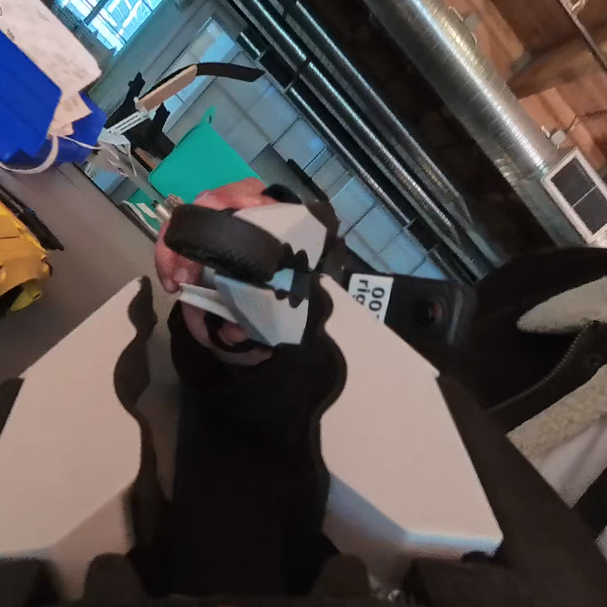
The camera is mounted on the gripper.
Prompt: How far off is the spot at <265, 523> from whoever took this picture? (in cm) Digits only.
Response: 26.6

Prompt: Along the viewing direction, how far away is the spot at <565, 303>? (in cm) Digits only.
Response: 33.9

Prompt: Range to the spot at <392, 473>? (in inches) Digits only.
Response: 2.9

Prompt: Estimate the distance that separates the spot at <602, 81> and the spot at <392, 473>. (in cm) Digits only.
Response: 460.4

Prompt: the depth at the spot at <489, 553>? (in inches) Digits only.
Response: 2.6

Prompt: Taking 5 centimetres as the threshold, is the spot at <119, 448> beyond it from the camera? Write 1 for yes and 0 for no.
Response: 1

